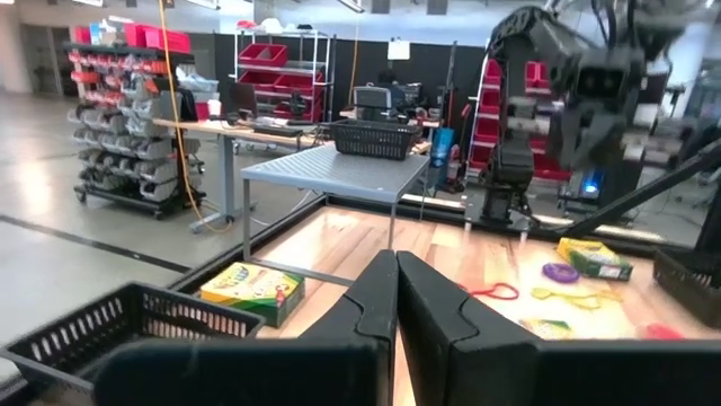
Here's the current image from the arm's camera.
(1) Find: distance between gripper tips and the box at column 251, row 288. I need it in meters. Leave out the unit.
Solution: 0.340
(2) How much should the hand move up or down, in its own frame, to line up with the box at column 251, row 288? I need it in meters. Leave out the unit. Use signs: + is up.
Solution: -0.172
